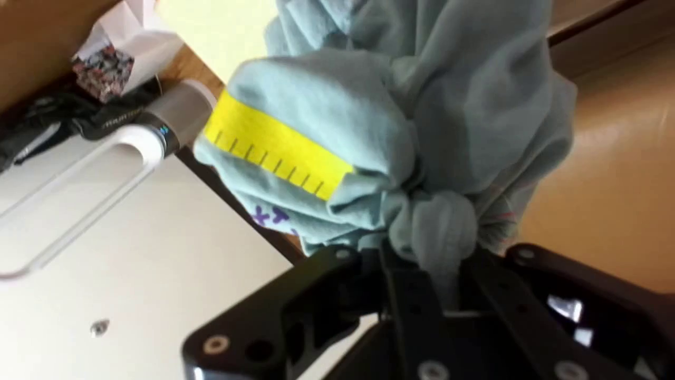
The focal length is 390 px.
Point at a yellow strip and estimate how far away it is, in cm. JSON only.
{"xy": [242, 131], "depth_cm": 14.7}
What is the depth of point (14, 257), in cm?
139.8
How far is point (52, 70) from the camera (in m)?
1.39
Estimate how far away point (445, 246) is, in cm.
11.9
